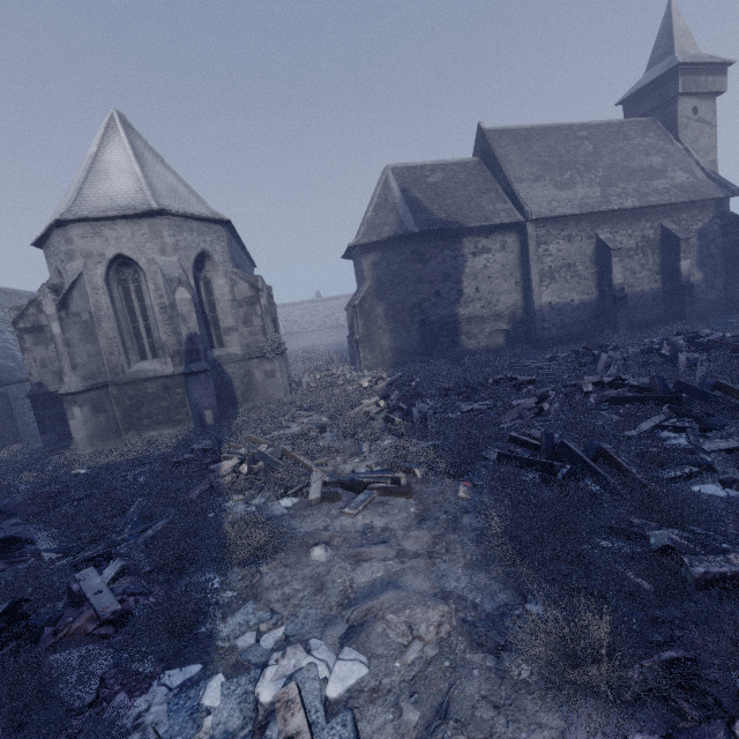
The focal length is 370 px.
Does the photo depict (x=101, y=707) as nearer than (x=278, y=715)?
No

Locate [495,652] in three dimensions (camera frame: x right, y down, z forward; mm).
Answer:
(1087, 2438, 3178)

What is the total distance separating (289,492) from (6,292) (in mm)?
30430

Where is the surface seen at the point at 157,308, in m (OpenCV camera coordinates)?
(-7.13, -2.04, 12.44)

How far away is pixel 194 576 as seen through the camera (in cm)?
492

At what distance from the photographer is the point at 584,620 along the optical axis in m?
3.10

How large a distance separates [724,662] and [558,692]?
117 cm

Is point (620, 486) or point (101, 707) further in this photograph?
point (620, 486)

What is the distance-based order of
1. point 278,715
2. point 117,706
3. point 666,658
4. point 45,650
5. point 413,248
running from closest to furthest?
point 666,658
point 278,715
point 117,706
point 45,650
point 413,248

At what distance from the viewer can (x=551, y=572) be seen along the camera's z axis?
371 centimetres

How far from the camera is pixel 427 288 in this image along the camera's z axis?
19422mm

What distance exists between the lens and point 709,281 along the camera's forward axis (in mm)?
22141

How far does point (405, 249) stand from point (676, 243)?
15090 mm

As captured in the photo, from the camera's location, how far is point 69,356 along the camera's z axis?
11156 mm

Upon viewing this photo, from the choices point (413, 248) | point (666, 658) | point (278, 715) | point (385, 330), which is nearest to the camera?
point (666, 658)

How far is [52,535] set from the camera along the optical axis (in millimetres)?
6180

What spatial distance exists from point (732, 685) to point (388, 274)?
19094 mm

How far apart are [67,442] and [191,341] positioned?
21.7 ft

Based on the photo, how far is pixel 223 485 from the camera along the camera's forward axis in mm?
7484

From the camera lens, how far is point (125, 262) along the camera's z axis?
1234 centimetres

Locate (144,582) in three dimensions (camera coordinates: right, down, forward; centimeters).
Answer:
(-307, 291, 504)

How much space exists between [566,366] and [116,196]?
16260 mm

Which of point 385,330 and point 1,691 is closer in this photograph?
point 1,691
